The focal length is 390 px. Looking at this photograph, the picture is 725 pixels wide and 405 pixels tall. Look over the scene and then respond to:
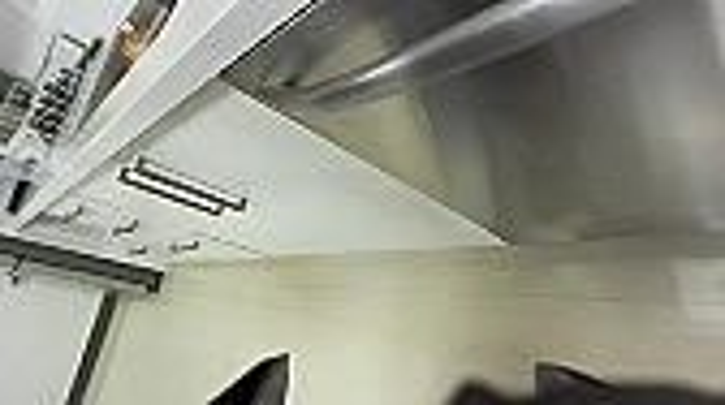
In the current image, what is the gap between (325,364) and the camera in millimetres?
1293

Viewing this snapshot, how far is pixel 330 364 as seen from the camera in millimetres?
1280

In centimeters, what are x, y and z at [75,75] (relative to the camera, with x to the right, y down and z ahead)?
(-110.6, -49.1, 150.6)

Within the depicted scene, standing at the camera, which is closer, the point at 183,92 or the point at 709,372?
the point at 183,92

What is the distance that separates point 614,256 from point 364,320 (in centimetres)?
72.0

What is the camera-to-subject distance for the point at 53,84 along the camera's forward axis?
1.47 m

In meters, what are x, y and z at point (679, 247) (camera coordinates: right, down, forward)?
(0.622, 0.090, 0.763)

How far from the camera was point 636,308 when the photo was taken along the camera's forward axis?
0.78 m

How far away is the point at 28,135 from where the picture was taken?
4.517 feet

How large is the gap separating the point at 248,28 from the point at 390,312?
994 millimetres

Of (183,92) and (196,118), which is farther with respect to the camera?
(196,118)

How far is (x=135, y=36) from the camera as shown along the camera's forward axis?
1.05m

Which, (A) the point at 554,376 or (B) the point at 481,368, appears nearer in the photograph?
(A) the point at 554,376

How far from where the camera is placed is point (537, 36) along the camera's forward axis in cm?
21.6

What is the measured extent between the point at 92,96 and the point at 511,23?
1282 millimetres

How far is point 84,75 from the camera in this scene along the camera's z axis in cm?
147.0

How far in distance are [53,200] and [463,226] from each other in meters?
1.20

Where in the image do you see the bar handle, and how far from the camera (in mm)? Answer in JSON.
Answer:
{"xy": [463, 49], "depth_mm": 233}
